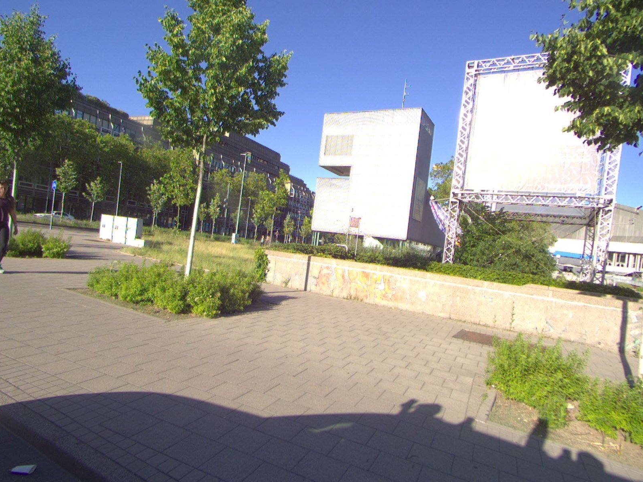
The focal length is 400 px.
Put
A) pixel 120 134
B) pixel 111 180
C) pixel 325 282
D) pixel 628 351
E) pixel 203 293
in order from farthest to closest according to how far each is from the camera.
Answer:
pixel 120 134, pixel 111 180, pixel 325 282, pixel 628 351, pixel 203 293

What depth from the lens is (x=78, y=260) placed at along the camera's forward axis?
36.2 feet

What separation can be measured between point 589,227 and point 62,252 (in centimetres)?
1984

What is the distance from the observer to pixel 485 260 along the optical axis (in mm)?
14978

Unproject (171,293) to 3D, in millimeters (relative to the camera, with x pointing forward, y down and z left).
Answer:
(6280, 804, 2381)

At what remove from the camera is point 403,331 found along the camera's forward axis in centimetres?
693

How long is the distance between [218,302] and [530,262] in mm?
12543

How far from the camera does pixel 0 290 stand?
6.37m

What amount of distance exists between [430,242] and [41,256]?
3533cm

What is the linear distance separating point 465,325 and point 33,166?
6481 centimetres

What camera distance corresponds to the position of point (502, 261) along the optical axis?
1473 centimetres

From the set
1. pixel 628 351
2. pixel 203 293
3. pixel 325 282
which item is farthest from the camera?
pixel 325 282

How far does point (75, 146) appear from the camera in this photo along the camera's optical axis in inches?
2468

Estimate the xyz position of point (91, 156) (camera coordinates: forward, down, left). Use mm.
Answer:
(60651, -12461, 35110)

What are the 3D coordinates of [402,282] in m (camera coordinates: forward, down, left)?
(9.37, 0.94, -1.92)

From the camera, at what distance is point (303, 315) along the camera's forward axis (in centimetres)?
727

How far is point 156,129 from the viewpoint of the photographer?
280 inches

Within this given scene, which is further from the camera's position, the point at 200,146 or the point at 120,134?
the point at 120,134

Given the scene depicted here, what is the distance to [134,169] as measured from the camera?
77637mm

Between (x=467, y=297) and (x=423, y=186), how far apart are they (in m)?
29.2

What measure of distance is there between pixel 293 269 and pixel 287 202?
29449 millimetres

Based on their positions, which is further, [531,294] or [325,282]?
[325,282]
